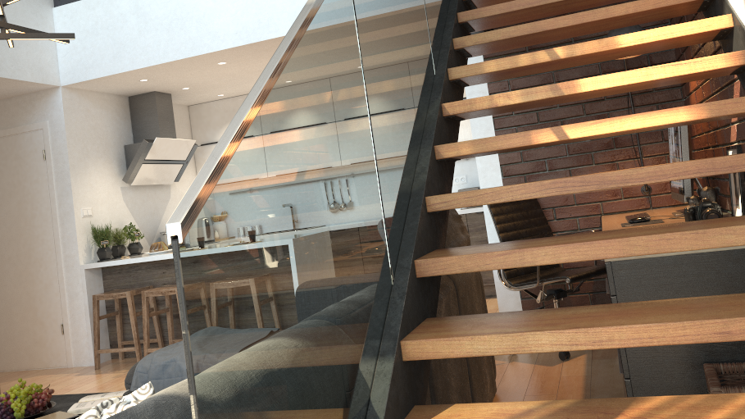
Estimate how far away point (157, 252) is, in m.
6.349
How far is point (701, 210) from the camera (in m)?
3.069
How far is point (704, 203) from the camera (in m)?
3.344
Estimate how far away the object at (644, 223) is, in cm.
375.3
